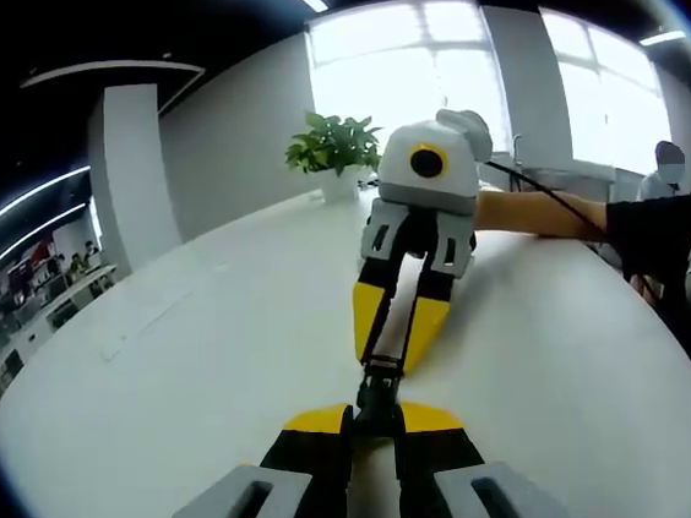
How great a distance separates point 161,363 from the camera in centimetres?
18.8

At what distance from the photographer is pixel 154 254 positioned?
2.124 meters

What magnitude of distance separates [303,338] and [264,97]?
8.622 feet

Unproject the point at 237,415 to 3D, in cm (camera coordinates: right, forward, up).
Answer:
(-6.8, 12.8, -9.2)

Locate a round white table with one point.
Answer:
(145, 381)

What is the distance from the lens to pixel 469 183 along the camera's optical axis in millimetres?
167

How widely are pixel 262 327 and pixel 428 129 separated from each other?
20.8cm

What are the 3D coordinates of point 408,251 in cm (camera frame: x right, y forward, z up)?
(5.4, 22.3, 0.7)

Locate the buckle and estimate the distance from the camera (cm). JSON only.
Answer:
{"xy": [377, 387], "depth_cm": 12.5}

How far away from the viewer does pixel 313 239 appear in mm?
471

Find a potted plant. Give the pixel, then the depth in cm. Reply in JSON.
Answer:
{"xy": [332, 148], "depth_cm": 84.3}

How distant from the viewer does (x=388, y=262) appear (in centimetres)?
17.9

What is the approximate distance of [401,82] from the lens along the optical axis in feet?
6.233

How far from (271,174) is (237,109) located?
83.3 cm

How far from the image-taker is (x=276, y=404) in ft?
0.440

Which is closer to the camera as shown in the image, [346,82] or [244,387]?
[244,387]

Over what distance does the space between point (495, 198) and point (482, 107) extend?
7.334 ft

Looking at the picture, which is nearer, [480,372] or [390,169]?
[480,372]

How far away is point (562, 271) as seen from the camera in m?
0.209

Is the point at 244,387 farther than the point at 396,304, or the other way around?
the point at 396,304
